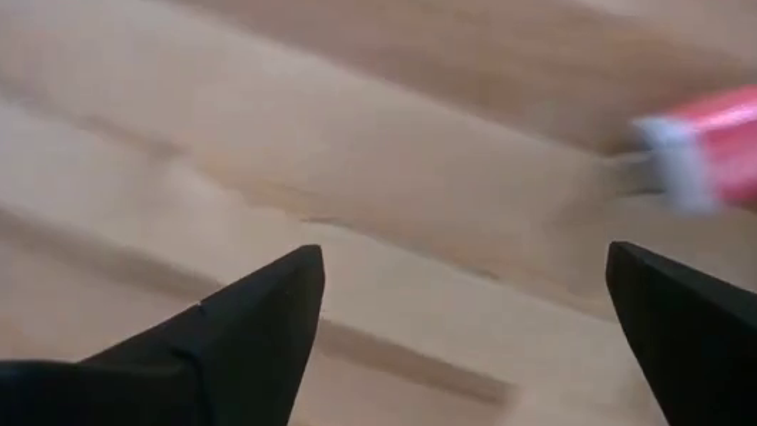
> The red block located at column 737, row 146 sits on which side of the fingers, left or right?
right
> Report the distance the red block located at column 737, row 146 lies ahead of the fingertips along the gripper's heading. In mm, please. Leave out the unit.
27
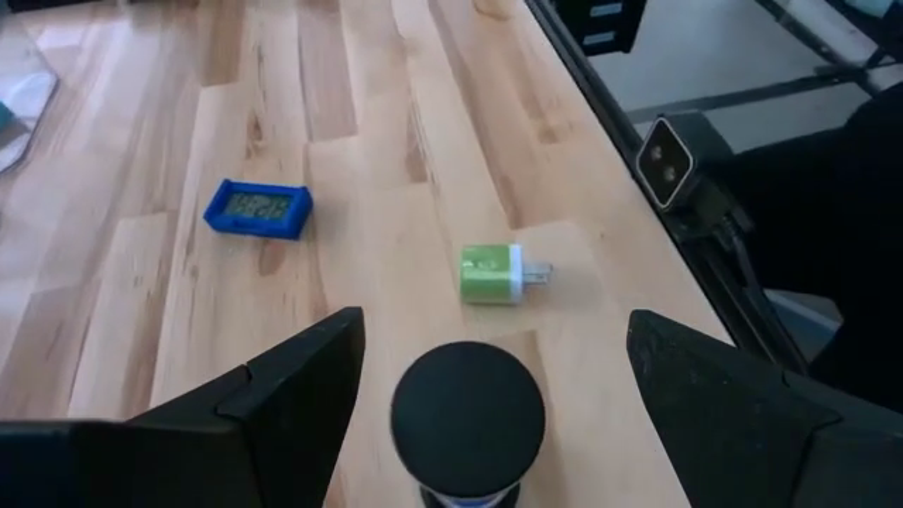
> Report the distance the green plug lies ahead of the fingertips along the gripper's heading. In mm, please. Leave out the unit.
132
